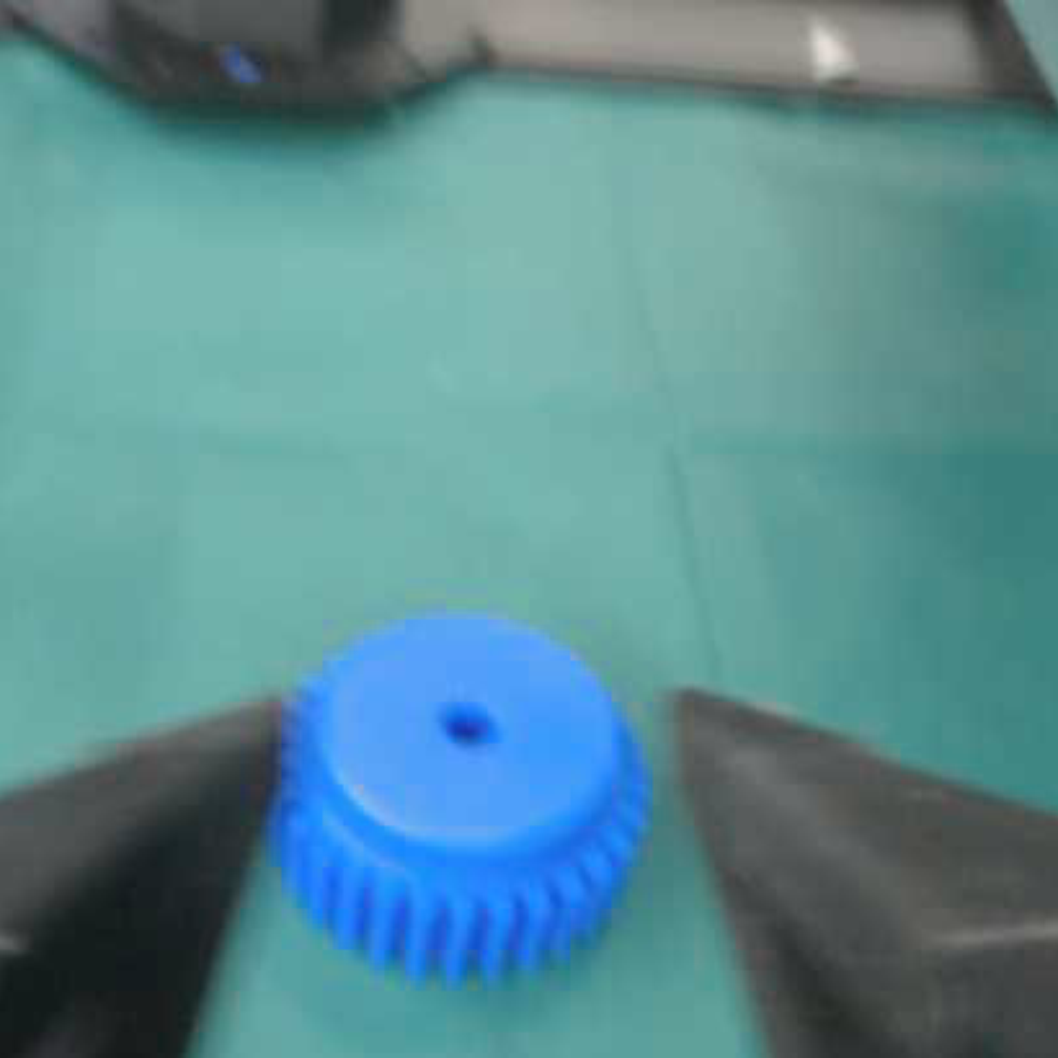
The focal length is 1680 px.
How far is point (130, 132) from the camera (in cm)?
62.7
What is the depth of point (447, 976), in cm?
38.2
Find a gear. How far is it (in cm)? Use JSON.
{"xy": [460, 829], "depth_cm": 36.4}
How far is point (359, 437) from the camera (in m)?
0.52
